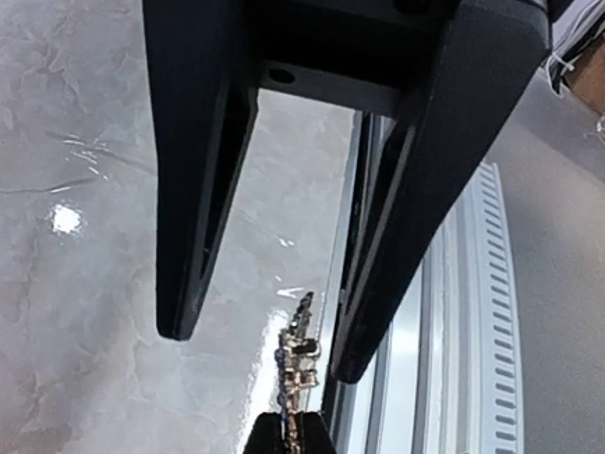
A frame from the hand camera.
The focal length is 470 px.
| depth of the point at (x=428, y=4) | 3.4 in |
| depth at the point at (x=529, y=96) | 22.5 in |
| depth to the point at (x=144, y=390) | 7.9 in |
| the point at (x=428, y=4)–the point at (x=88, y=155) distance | 8.6 in |
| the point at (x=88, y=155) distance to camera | 9.9 in |
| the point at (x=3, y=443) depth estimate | 6.3 in |
